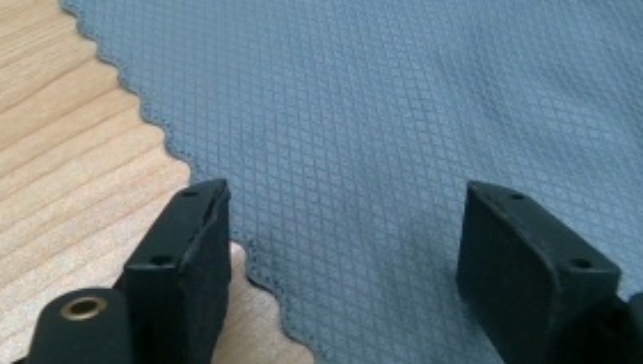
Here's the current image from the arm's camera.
The photo places the point at (525, 280) at a depth of 7.4 centimeters.
Along the camera's viewing axis, the point at (575, 175) is 12.4 centimeters out.
Seen from the camera, of the point at (509, 305) and the point at (401, 117) the further one is the point at (401, 117).
The photo places the point at (291, 90) at a depth of 13.6 centimeters.
The distance between the lens and the point at (513, 101) is 13.7 centimeters.
